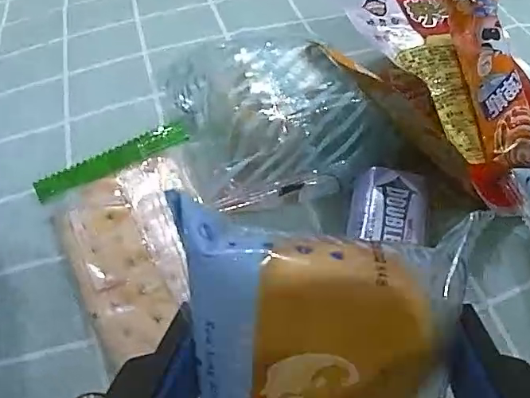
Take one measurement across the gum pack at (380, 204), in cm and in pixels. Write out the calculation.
Real size ≈ 2.7 cm
Endpoints: (351, 202), (427, 208)
Size in the image = √((427 - 351)² + (208 - 202)²) = 76 px
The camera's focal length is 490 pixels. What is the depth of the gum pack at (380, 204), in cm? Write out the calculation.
Distance from the camera = focal length · real size / size in the image = 490 · 2.7 / 76 = 17.4 cm
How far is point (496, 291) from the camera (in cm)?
17.8
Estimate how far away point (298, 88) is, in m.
0.178
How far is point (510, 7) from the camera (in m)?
0.317
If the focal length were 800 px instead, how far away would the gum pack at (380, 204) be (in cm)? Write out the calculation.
Distance from the camera = focal length · real size / size in the image = 800 · 2.7 / 76 = 28.4 cm
